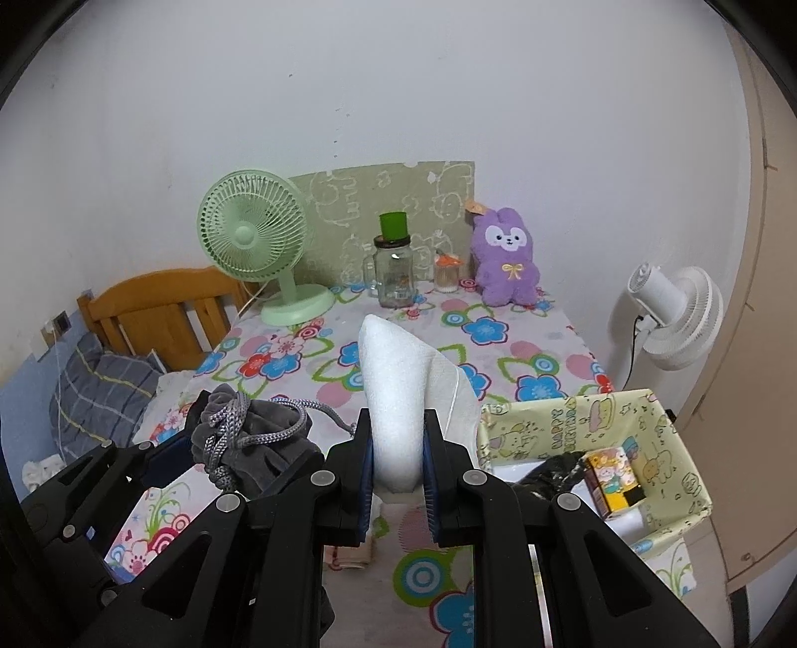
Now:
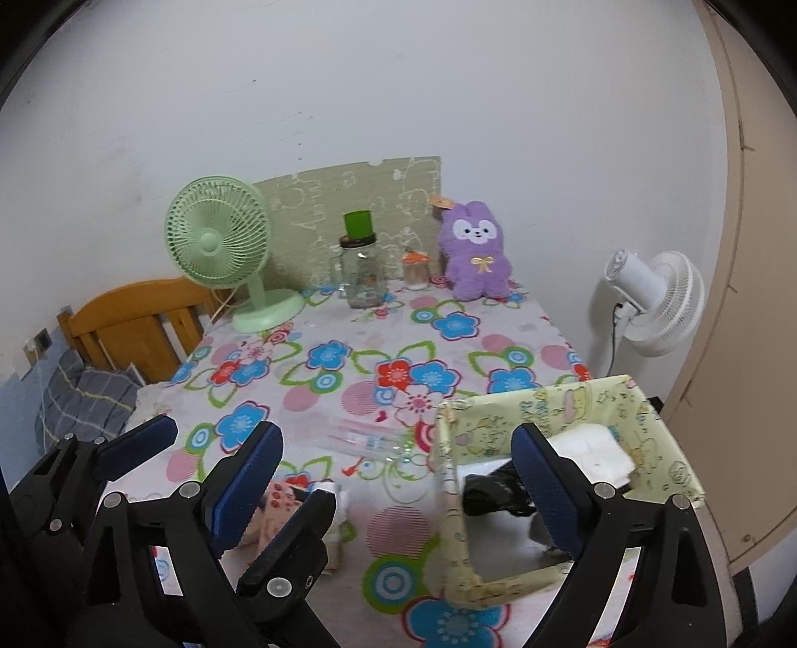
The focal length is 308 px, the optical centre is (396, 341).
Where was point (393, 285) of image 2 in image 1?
[423, 286]
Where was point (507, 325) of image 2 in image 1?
[535, 332]
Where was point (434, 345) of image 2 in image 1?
[464, 348]
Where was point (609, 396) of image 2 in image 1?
[632, 408]
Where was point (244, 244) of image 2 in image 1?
[280, 240]
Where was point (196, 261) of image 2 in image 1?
[229, 253]
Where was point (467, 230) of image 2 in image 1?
[499, 236]
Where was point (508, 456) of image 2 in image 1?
[536, 460]
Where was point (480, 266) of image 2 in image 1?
[511, 273]
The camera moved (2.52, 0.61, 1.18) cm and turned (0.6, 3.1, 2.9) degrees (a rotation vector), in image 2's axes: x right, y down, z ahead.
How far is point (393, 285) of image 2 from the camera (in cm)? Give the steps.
Match in image 1: (423, 286)
Lens distortion: small
Without the rotation = (423, 286) rotated by (-0.6, -3.1, -2.9) degrees = (404, 289)
Parallax in x = 404 - 393 = 11 px
Pixels from centre = 404 - 396 = 8 px
Depth = (focal length * move right - pixels from centre * move ahead) / parallax = (308 * 2.52 - 8 * 1.18) / 11 = (776.16 - 9.44) / 11 = 766.72 / 11 = 69.7 cm
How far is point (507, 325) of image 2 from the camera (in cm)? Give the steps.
Match in image 1: (535, 332)
Lens distortion: too large to triangulate
Depth: about 50.5 cm
